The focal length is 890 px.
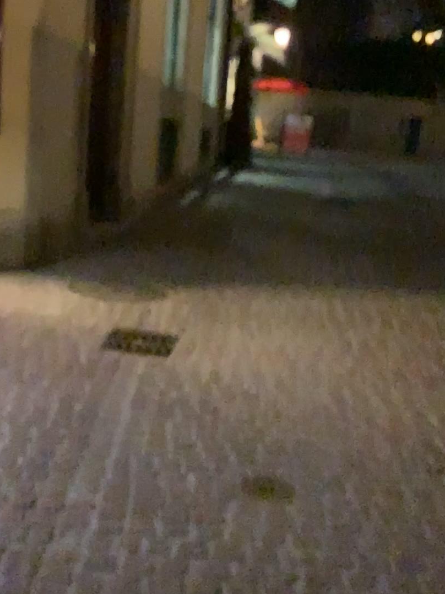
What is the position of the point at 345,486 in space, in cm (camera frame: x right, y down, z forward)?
(44, 68, 320)

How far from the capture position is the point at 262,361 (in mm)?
4688

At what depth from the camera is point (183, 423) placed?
3726 mm

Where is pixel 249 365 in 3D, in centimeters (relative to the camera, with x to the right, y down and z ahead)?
(14, 36, 460)

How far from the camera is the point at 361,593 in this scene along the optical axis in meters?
2.47

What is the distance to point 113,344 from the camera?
15.6 feet

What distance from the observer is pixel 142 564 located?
2540 millimetres

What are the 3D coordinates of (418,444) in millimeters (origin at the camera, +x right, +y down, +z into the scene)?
(803, 603, 3663)

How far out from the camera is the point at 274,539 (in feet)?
9.02

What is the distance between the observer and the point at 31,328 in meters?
4.88

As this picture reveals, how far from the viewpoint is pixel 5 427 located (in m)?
3.45

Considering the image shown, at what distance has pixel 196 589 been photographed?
2.43 meters
